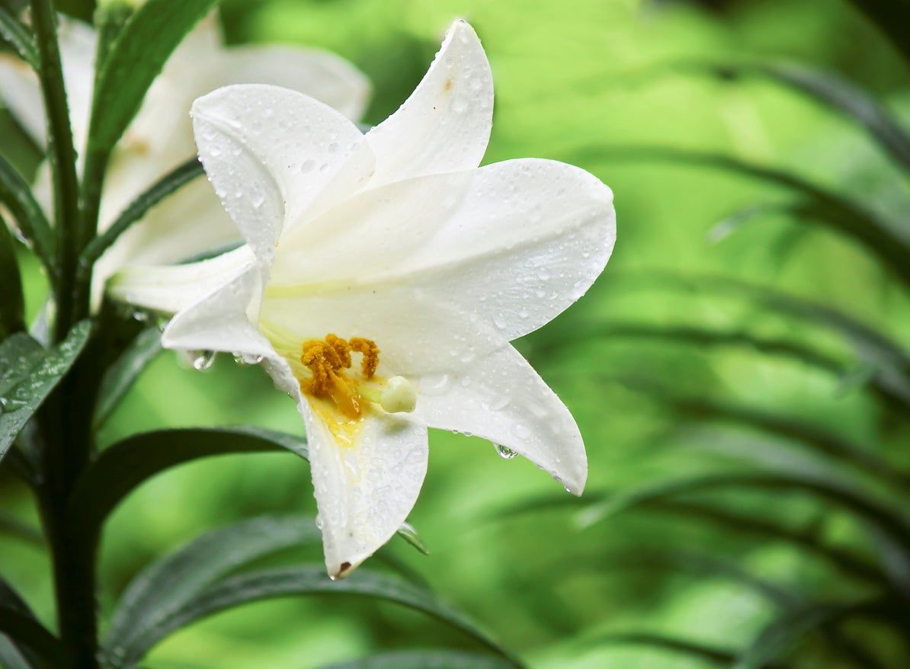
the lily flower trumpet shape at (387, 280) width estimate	11.6 centimeters
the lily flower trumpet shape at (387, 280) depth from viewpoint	35.5 centimeters
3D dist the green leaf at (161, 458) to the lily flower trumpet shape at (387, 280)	7.2 centimeters
